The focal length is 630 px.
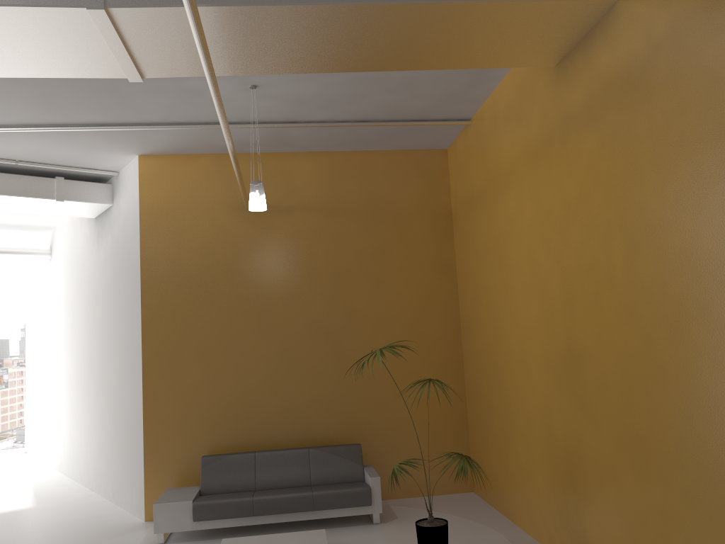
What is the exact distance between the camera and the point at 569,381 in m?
5.11

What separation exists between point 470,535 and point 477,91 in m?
4.52

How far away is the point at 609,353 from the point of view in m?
4.44

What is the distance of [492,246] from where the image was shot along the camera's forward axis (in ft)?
22.4

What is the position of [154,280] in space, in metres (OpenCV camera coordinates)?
(-2.59, 0.11, 7.83)

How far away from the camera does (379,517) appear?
682cm

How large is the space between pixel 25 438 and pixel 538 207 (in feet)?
42.6

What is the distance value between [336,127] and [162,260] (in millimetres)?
2732

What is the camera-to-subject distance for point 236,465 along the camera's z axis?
23.9ft

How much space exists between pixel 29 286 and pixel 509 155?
1198 centimetres

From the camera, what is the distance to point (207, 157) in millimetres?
8095

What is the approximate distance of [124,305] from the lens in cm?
833

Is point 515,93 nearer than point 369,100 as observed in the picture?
Yes

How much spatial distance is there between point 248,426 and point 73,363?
4474 millimetres

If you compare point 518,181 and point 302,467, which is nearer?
point 518,181

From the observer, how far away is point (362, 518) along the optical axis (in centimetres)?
709

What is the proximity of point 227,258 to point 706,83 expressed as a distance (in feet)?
19.3

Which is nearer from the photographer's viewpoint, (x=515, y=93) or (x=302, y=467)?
(x=515, y=93)

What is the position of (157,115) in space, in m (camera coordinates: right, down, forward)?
(-2.19, -1.68, 6.71)

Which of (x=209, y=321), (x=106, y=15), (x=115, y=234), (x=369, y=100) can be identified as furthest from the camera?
(x=115, y=234)

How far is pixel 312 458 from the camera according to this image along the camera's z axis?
24.3 ft

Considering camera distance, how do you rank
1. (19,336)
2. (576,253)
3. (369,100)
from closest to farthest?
(576,253)
(369,100)
(19,336)

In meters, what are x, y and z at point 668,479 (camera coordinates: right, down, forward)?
(1.86, 1.26, 3.82)
